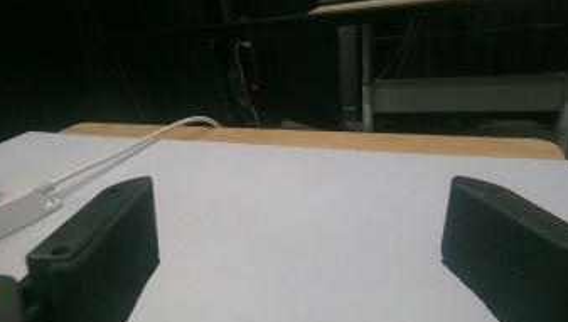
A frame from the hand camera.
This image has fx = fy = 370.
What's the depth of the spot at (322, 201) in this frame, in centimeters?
33.7 cm.

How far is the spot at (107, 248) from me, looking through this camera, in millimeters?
69 mm.

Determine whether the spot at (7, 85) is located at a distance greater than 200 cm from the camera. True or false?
False.

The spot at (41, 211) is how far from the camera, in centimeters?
36.0 cm.

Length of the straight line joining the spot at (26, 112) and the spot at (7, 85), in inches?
4.4 in.

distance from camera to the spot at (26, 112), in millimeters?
1292 mm.

